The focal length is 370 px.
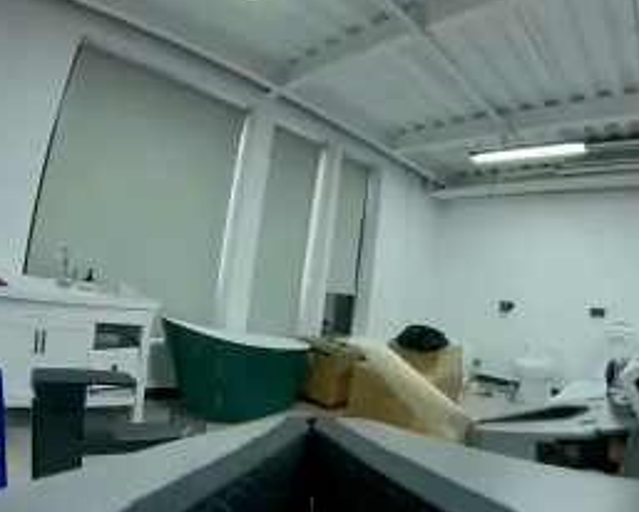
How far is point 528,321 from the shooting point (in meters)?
4.498

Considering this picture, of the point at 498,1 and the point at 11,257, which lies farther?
the point at 11,257

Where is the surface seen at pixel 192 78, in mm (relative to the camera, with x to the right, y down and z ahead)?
(-1100, -1546, 2950)

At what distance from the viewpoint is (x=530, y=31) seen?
220.3 centimetres

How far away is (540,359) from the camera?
13.458ft

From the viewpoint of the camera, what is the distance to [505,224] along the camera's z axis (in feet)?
15.805

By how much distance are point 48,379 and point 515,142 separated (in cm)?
461.5

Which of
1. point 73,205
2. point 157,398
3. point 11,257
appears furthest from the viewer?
point 157,398

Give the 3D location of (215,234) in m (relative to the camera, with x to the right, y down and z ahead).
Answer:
(-0.936, -0.186, 3.273)

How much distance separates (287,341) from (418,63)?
2681 millimetres

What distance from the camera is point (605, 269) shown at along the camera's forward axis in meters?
3.949

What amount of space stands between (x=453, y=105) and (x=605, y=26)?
167.6cm

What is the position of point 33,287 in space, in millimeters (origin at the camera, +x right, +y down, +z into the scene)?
(-1804, 216, 2019)

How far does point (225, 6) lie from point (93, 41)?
1.057 meters

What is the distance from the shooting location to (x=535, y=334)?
441.6 cm

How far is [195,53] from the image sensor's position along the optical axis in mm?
2935

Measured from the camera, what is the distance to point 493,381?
15.050 feet

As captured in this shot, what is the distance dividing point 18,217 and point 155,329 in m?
1.332

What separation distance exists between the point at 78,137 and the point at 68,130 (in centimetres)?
9.1

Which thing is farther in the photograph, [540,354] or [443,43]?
[540,354]

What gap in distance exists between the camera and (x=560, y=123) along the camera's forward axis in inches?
121.90

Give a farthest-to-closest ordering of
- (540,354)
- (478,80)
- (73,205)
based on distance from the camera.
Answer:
1. (540,354)
2. (478,80)
3. (73,205)

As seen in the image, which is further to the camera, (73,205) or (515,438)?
(73,205)
